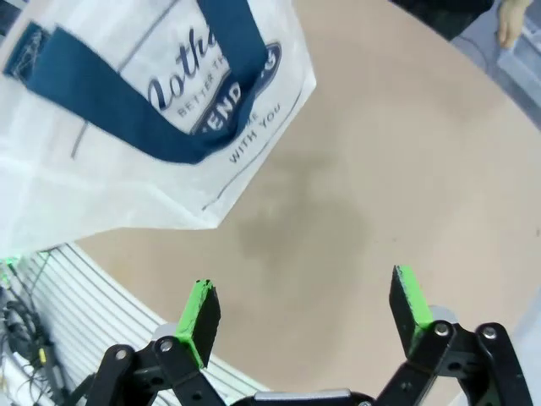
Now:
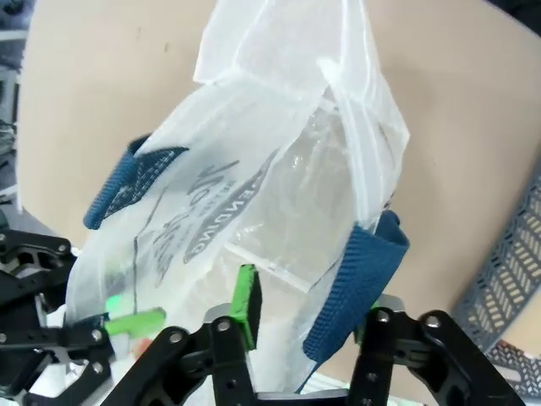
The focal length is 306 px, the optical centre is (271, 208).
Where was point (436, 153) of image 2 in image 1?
[344, 104]
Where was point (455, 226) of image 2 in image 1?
[357, 172]
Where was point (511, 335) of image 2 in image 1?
hidden
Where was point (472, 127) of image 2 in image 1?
[378, 90]
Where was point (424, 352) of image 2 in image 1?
on the gripper
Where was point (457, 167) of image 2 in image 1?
[362, 119]
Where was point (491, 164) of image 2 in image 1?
[394, 123]
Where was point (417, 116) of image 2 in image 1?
[331, 73]
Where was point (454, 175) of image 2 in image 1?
[358, 125]
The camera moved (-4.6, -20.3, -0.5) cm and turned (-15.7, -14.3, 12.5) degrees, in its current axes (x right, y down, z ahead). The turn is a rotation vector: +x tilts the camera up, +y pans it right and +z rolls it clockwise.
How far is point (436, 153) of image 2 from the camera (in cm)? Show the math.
Same point in image 1: (344, 104)
Lens distortion: too large to triangulate
Estimated depth ≈ 31.0 cm
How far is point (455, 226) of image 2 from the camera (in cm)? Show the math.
Same point in image 1: (357, 172)
Lens distortion: too large to triangulate
Estimated depth ≈ 33.1 cm
